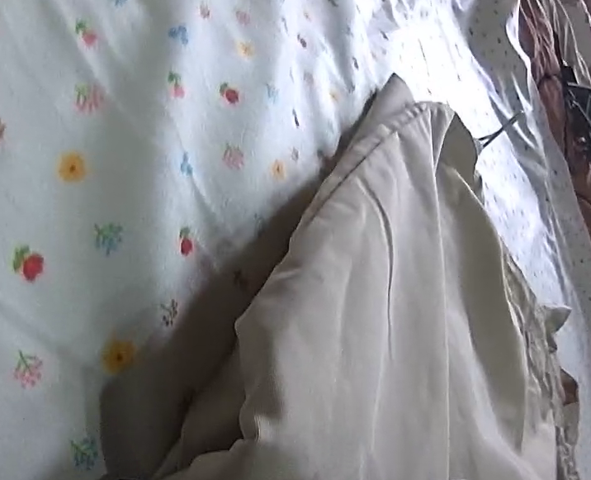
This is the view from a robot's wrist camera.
which is nearer, the spot at (427,9) or the spot at (145,356)
spot at (145,356)

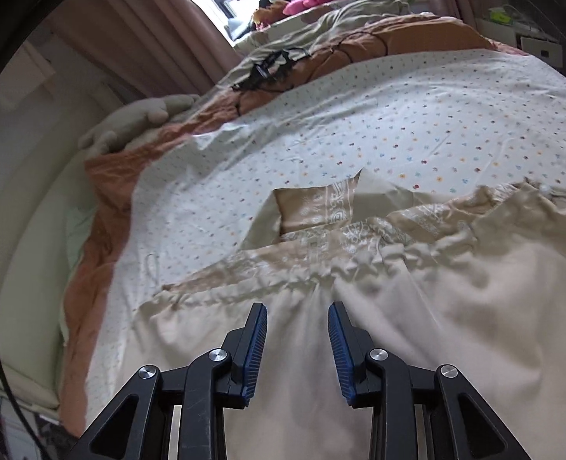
which is nearer, the beige garment @ (429,293) or the spot at (310,126)
beige garment @ (429,293)

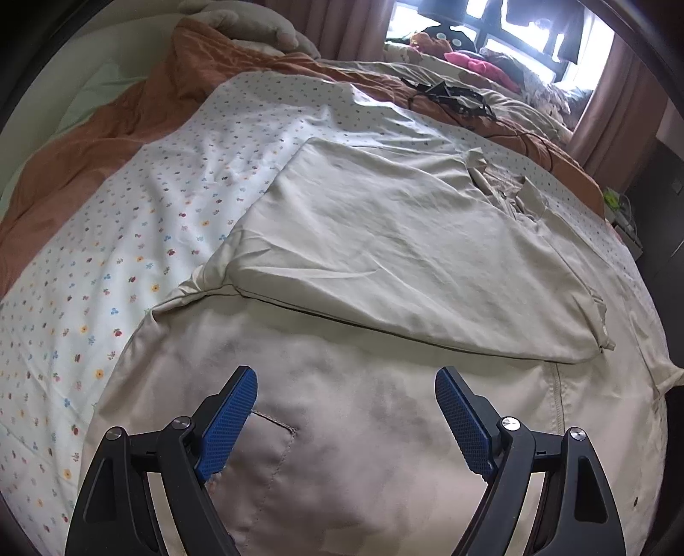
which is nearer, the white flowered sheet @ (141,223) or the spot at (255,246)
spot at (255,246)

